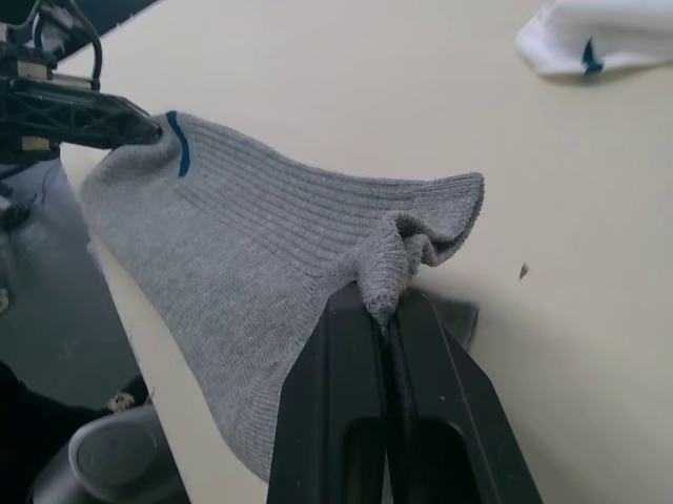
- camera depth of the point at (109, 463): 33.9cm.
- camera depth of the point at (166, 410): 17.3cm.
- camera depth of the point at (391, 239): 8.3cm.
